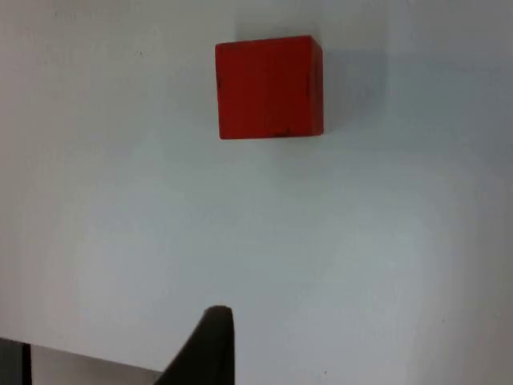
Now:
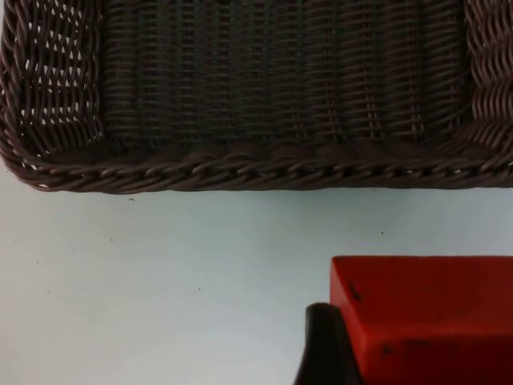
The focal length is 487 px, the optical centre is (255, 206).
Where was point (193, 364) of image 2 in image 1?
[147, 125]
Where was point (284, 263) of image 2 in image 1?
[218, 18]
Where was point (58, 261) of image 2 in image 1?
[20, 43]
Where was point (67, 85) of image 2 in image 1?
out of view
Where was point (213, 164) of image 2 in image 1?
out of view
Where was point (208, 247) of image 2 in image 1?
[146, 11]
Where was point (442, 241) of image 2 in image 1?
out of view
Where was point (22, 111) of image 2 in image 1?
out of view
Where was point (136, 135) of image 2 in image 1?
out of view
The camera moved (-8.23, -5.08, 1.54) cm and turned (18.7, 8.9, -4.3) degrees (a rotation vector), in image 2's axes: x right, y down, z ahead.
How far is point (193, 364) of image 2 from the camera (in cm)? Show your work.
Match in image 1: (147, 125)
Lens distortion: small
Corrected for the turn = (147, 125) rotated by (-18.7, -8.9, 4.3) degrees = (65, 274)
Shift in x = 65 - 193 = -128 px
Pixels from centre = 65 - 255 = -190 px
Depth = (focal length * move right - pixels from centre * move ahead) / shift = (487 * (-8.23) - (-190) * 1.54) / (-128) = (-4008.01 - (-292.6)) / (-128) = -3715.41 / (-128) = 29.0 cm
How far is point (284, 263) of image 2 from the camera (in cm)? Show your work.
Match in image 1: (218, 18)
Lens distortion: small
Corrected for the turn = (218, 18) rotated by (-18.7, -8.9, 4.3) degrees = (153, 179)
Shift in x = 153 - 284 = -131 px
Pixels from centre = 153 - 255 = -102 px
Depth = (focal length * move right - pixels from centre * move ahead) / shift = (487 * (-8.23) - (-102) * 1.54) / (-131) = (-4008.01 - (-157.08)) / (-131) = -3850.93 / (-131) = 29.4 cm
